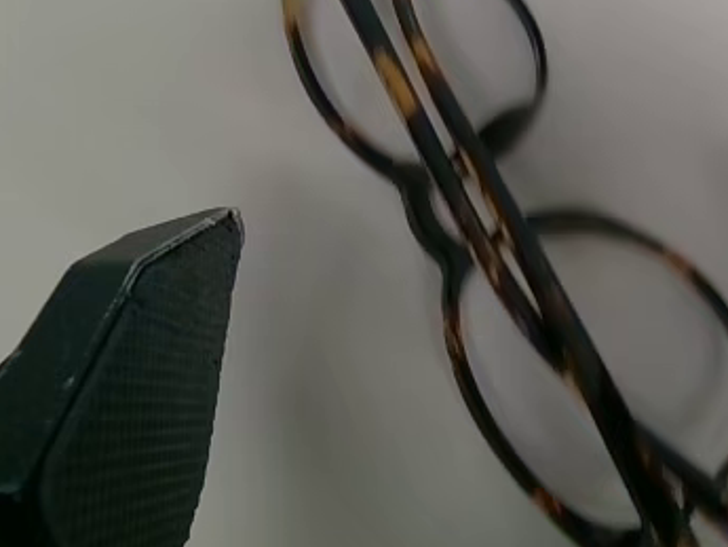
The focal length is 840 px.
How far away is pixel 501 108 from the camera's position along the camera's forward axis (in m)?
0.153

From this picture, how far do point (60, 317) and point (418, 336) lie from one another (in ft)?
0.238

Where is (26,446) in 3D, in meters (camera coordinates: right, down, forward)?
(-0.023, 0.012, 0.062)

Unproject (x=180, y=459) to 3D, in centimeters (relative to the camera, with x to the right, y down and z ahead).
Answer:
(-1.7, 1.7, 8.4)

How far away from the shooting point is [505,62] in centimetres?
15.7

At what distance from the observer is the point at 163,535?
0.079 m

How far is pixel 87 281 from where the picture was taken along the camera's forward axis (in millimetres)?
75

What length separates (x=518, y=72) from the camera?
0.515 ft

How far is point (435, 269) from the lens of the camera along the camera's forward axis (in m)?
0.141

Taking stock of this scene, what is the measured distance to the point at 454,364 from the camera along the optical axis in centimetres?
13.3

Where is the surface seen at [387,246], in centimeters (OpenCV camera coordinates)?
(0.4, -0.5, 14.2)

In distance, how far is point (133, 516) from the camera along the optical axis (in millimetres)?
74

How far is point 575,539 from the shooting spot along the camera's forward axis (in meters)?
0.121
